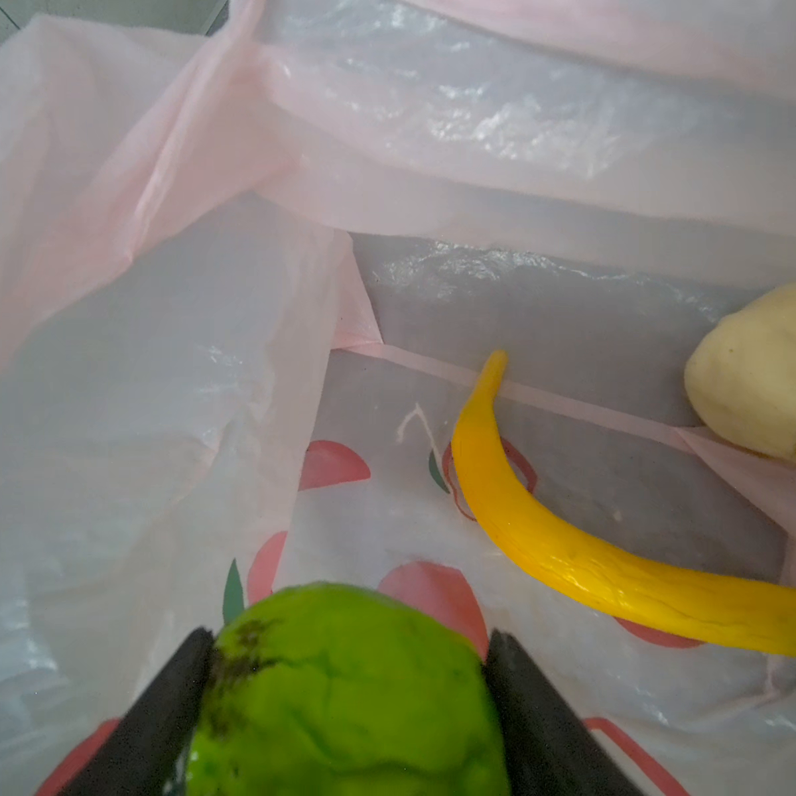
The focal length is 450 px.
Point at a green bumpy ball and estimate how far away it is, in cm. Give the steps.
Location: (346, 698)
Opposite edges: (205, 689), (487, 689)
Span in the image = 487 - 205 = 282 px
True span: about 5.1 cm
Depth = focal length * true span / span in the image = 450 * 5.1 / 282 = 8.1 cm
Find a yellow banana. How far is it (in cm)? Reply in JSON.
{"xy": [735, 611], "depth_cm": 18.2}
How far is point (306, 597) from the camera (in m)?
0.090
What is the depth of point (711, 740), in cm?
19.2
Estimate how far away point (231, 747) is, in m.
0.073
